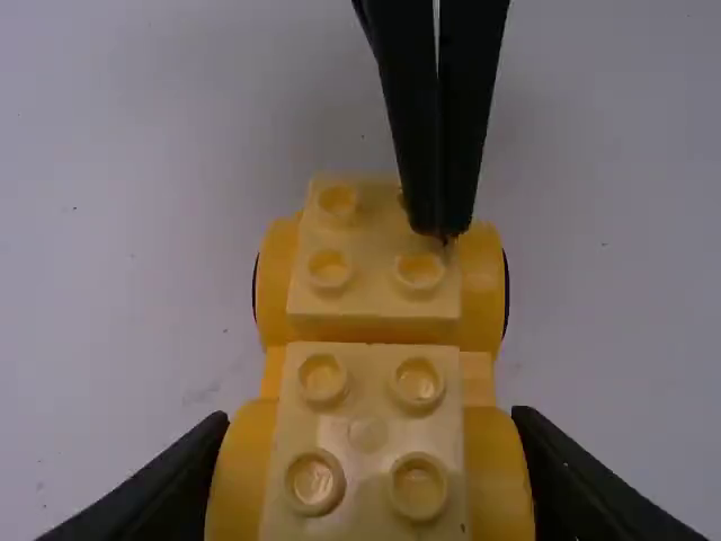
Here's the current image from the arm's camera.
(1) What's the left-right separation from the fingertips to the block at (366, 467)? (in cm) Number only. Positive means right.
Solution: -0.1
